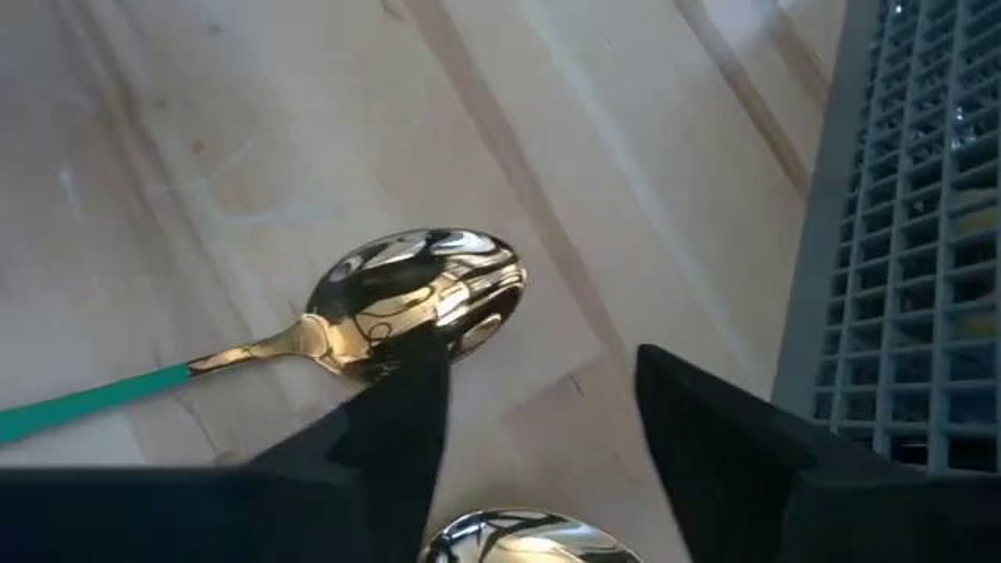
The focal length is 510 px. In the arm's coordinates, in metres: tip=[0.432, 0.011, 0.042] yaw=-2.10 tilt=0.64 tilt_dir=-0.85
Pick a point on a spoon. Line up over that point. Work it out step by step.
Spoon: pixel (440, 276)
Going straight down, the gripper lands at: (491, 377)
Error right in the picture ≈ -0.020 m
Error up in the picture ≈ 0.025 m
Picture right, in the arm's axes = (cos(yaw), sin(yaw)) = (cos(-2.10), sin(-2.10)) = (-0.505, -0.863)
Picture up, in the arm's axes = (-sin(yaw), cos(yaw)) = (0.863, -0.505)
Move = error right · picture right + error up · picture up = -0.020 · (-0.505, -0.863) + 0.025 · (0.863, -0.505) = (0.032, 0.005) m
Goal = tip + move = (0.432, 0.011) + (0.032, 0.005) = (0.464, 0.016) m
Length of the move = √(0.032² + 0.005²) = 0.032 m
Lined up to begin with (within 0.02 m)? 0.032 ≥ 0.02, so no
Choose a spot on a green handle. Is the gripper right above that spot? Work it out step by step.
Green handle: pixel (25, 419)
Going straight down, the gripper lands at: (491, 377)
Error right in the picture ≈ -0.121 m
Error up in the picture ≈ -0.012 m
Picture right, in the arm's axes = (cos(yaw), sin(yaw)) = (cos(-2.10), sin(-2.10)) = (-0.505, -0.863)
Picture up, in the arm's axes = (-sin(yaw), cos(yaw)) = (0.863, -0.505)
Move = error right · picture right + error up · picture up = -0.121 · (-0.505, -0.863) + (-0.012) · (0.863, -0.505) = (0.051, 0.110) m
Goal = tip + move = (0.432, 0.011) + (0.051, 0.110) = (0.483, 0.121) m
Length of the move = √(0.051² + 0.110²) = 0.121 m
Lined up (within 0.02 m)? 0.121 ≥ 0.02, so no
